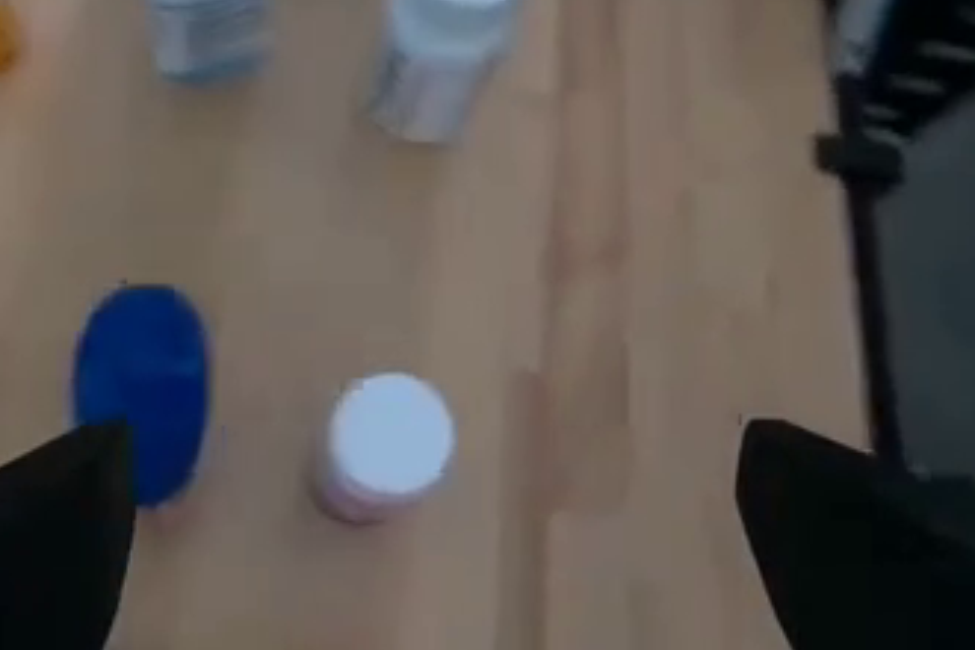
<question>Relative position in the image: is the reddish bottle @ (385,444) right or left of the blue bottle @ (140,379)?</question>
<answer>right</answer>
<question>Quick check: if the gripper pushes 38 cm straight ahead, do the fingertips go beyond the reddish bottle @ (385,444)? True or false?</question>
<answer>true</answer>
